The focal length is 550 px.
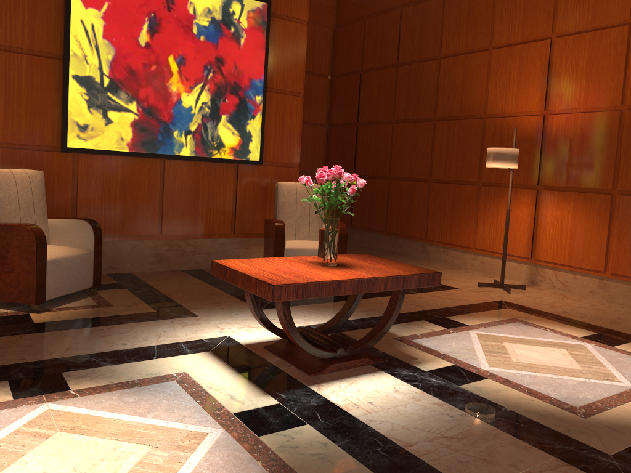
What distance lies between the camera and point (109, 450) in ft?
6.69

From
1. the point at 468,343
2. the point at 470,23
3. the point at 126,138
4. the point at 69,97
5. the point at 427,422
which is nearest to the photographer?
the point at 427,422

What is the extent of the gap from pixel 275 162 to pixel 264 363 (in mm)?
3357

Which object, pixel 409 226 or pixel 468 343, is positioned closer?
pixel 468 343

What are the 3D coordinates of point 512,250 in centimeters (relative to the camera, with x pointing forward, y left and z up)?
(616, -223, -41)

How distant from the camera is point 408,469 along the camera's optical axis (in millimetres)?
2033

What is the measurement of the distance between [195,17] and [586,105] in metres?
3.98

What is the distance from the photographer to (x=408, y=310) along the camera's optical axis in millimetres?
4500

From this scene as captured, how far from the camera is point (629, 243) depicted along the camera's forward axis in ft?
16.8

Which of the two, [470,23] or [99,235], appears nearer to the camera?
[99,235]

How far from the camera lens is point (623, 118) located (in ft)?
17.0

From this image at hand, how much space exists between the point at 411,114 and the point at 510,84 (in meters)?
1.58

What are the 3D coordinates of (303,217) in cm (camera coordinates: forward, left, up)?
(566, 12, -3)

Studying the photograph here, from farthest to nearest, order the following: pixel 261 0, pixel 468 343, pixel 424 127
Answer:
pixel 424 127 → pixel 261 0 → pixel 468 343

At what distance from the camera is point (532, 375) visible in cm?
312

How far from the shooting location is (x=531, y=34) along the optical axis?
5.98 m

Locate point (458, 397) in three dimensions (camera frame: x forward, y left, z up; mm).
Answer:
(2740, -716, -918)

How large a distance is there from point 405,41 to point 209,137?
3514 mm

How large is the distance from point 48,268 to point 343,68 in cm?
606

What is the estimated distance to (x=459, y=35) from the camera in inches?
268

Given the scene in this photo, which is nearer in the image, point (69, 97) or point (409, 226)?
point (69, 97)

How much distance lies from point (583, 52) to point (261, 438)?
5.08 m

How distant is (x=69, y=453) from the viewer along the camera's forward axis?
78.7 inches
